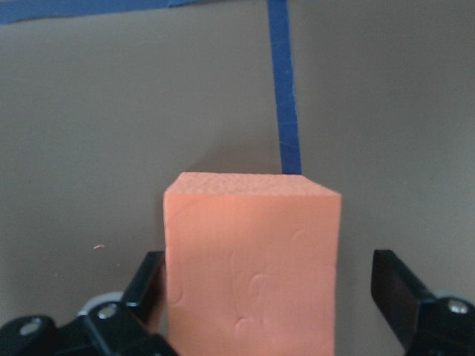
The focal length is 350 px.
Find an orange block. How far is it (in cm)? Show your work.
Location: (251, 239)
Edge pixels: (167, 264), (335, 264)
Apparent span = 335 - 167 = 168 px
Physical span ≈ 5.6 cm
Depth = focal length * physical span / apparent span = 350 * 5.6 / 168 = 11.7 cm
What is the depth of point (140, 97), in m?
0.166
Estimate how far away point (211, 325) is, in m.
0.117
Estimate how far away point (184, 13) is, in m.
0.162
